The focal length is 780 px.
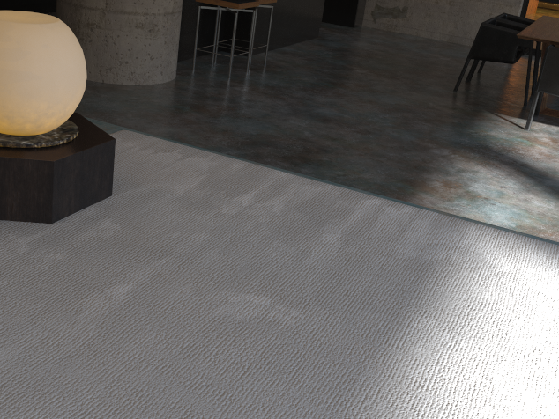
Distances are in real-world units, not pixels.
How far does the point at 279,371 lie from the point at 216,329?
245 mm

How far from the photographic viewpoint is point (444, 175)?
211 inches

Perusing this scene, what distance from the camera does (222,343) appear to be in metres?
2.12

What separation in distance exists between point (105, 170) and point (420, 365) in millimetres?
1399

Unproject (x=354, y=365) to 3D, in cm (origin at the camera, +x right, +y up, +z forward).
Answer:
(20, -42, 212)

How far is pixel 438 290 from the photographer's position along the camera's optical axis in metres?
2.62

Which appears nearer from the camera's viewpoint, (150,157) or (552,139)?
(150,157)

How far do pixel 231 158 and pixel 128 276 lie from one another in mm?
1314

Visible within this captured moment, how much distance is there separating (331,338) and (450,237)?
103 cm

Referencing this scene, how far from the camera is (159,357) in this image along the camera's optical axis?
2019mm

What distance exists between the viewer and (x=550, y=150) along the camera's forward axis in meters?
6.35

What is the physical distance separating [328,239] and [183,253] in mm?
576

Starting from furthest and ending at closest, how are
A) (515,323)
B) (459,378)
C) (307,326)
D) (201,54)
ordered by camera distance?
1. (201,54)
2. (515,323)
3. (307,326)
4. (459,378)

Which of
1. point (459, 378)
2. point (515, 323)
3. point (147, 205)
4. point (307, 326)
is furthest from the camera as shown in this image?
point (147, 205)

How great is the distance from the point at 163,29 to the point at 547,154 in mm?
3313

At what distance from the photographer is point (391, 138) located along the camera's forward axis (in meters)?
6.07

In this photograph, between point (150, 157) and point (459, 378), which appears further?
point (150, 157)

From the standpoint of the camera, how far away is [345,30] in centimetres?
1127

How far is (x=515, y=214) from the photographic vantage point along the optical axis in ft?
15.8

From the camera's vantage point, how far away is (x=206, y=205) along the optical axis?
9.95 ft

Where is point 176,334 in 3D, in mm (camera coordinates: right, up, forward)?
(-280, -339, 2133)

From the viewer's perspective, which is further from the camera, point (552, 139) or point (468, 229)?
point (552, 139)

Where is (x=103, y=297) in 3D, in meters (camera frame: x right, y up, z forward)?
(-0.51, -0.26, 2.26)
